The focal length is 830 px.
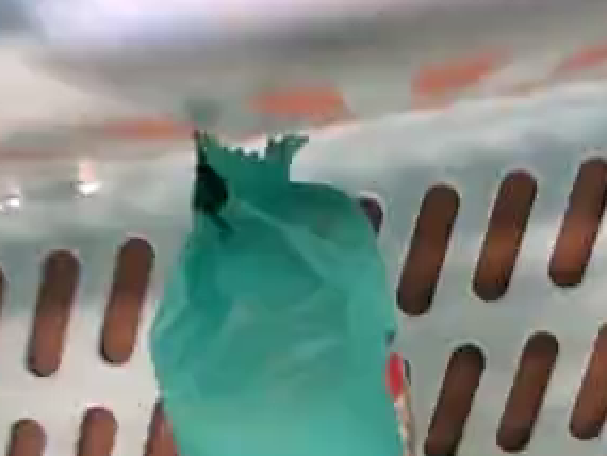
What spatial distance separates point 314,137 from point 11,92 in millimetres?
166

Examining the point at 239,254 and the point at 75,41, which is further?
the point at 239,254

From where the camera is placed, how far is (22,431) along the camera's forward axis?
25.0 centimetres

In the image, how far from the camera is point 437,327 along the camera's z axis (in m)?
0.23

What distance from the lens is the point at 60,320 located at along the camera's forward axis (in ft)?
0.80

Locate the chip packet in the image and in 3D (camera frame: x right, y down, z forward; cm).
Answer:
(282,420), at (-0.3, 2.4, 10.4)

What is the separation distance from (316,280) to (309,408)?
0.054ft

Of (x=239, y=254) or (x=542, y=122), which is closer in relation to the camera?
(x=239, y=254)

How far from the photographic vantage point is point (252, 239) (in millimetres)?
105

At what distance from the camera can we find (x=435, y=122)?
22.4 centimetres

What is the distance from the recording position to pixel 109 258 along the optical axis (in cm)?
24.0

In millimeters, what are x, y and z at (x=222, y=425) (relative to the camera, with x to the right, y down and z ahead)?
(-10, 25, 105)

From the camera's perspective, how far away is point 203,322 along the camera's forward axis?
104 millimetres

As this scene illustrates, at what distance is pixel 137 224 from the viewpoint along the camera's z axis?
23.7 cm

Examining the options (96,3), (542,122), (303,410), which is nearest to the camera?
(96,3)

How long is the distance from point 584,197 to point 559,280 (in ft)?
0.08

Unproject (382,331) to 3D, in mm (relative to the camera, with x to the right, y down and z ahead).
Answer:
(10, 13, 106)
